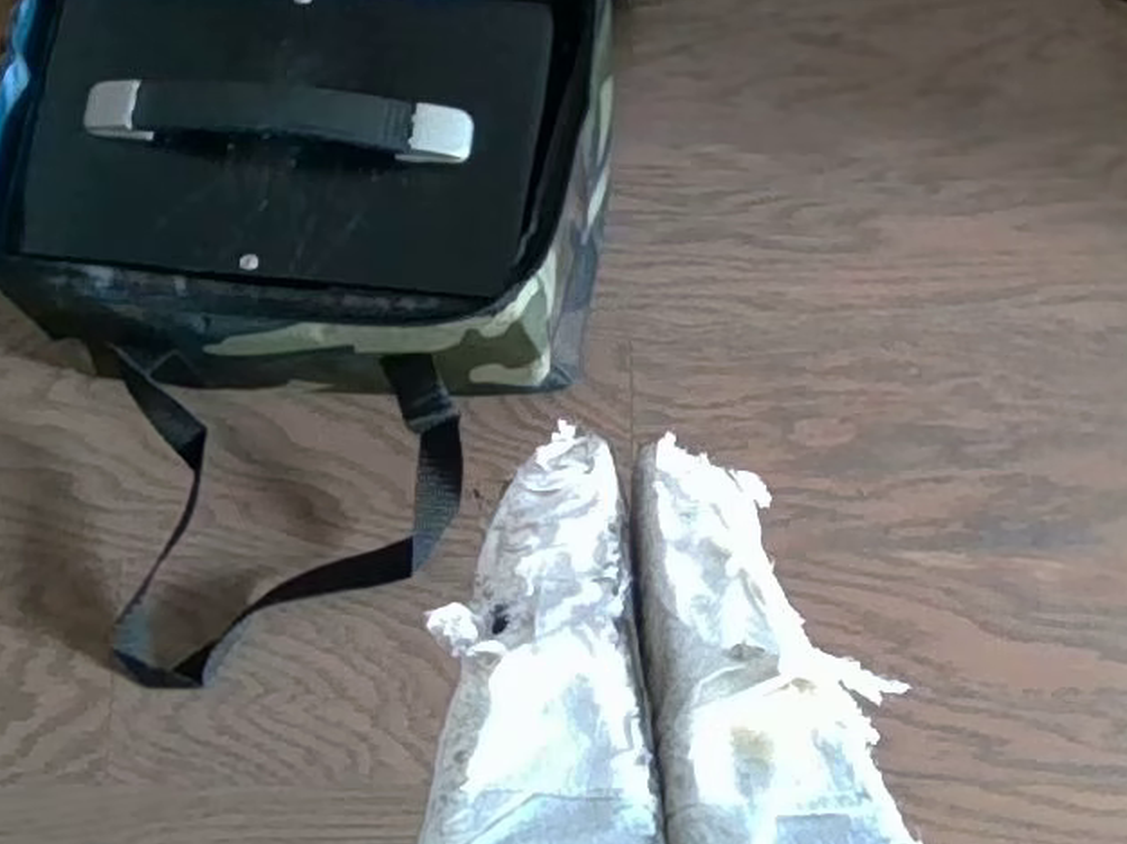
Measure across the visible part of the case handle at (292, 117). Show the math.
Actual span: about 20.0 cm
Opposite edges: (86, 102), (473, 132)
Span in pixels = sqrt((473 - 86)^2 + (132 - 102)^2) = 388 px
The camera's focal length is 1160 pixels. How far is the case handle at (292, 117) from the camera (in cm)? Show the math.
Distance from the camera = focal length * actual span / span in pixels = 1160 * 20.0 / 388 = 59.8 cm
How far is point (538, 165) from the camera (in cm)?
58.1
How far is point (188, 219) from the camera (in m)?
0.58
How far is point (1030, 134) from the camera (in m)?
0.72
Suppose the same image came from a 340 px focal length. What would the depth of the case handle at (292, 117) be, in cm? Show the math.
Distance from the camera = focal length * actual span / span in pixels = 340 * 20.0 / 388 = 17.5 cm
